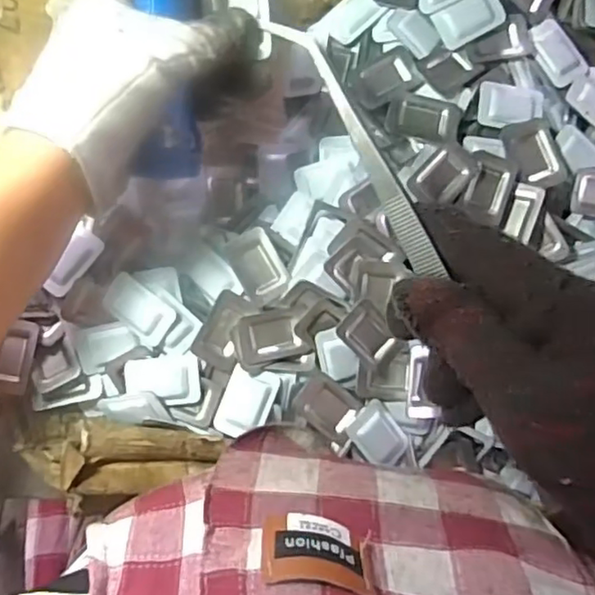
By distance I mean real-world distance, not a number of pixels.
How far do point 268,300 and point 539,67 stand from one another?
0.702 ft

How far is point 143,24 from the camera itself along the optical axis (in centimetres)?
25.1

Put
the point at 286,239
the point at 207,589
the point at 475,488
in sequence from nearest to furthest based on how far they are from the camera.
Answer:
1. the point at 207,589
2. the point at 475,488
3. the point at 286,239

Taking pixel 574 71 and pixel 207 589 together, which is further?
pixel 574 71

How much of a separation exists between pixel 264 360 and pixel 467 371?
0.365 feet

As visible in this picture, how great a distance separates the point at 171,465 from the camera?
0.34 metres

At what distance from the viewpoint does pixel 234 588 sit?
0.759 ft

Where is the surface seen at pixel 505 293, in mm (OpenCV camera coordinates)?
(85, -3, 264)

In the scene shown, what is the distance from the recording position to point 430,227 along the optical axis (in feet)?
0.93

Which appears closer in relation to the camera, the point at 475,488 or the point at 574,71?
the point at 475,488

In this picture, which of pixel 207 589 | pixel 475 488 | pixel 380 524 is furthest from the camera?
pixel 475 488

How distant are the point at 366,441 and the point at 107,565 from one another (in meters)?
0.15

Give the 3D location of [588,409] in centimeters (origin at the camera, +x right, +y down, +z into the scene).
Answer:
(11.0, 4.2, 24.8)

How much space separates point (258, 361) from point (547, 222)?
0.18m

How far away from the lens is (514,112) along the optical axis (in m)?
0.36

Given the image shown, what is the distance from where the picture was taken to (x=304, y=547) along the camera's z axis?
0.781 ft

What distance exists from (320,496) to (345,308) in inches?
4.01

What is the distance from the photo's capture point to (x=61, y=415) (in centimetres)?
33.6

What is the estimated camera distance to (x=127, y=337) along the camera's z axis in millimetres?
330

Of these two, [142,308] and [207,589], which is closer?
[207,589]

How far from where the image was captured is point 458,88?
1.169 ft

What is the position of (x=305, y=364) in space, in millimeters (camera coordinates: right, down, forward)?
(3, 36, 340)

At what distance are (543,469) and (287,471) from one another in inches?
4.31
